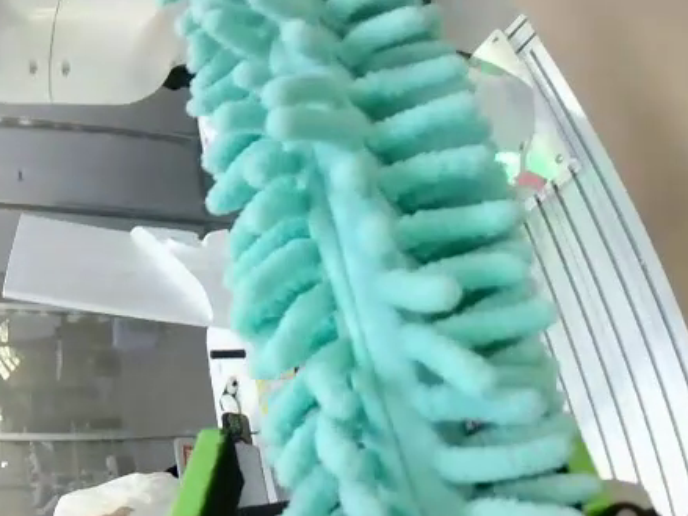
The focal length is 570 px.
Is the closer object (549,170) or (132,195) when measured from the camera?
(549,170)

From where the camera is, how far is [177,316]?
620 mm

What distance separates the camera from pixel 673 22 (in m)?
0.356

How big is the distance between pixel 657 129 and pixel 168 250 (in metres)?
0.720

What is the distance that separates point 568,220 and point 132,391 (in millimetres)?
3105

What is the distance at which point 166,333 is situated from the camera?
11.143ft

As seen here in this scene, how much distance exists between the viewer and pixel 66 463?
283.0 centimetres

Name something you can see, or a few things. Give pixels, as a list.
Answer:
- duster (356, 204)

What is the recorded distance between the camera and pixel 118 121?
12.204 ft

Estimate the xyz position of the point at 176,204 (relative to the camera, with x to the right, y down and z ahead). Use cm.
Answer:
(-114.9, -36.9, 372.9)

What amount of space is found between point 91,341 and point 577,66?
3.282 meters

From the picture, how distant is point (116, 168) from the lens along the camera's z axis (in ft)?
11.855

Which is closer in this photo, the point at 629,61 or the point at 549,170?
the point at 629,61

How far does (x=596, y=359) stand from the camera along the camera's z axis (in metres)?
0.561

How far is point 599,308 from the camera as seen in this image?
562mm

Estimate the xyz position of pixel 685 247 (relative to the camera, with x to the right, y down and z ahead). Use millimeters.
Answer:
(243, -10, 349)

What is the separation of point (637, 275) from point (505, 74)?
1.024ft

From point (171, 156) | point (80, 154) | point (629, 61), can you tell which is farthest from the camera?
point (171, 156)
